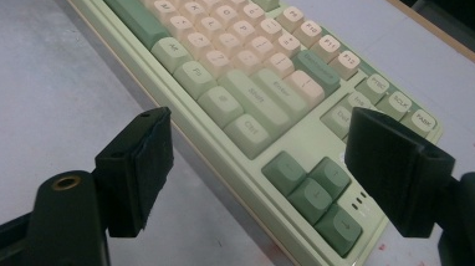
which nearer the keyboard vs the Ctrl key near (245, 131) = Ctrl key
sensor-to-green space bar distance (centimeters) = 17.7
the Ctrl key near (245, 131) breadth (centimeters) = 2.2
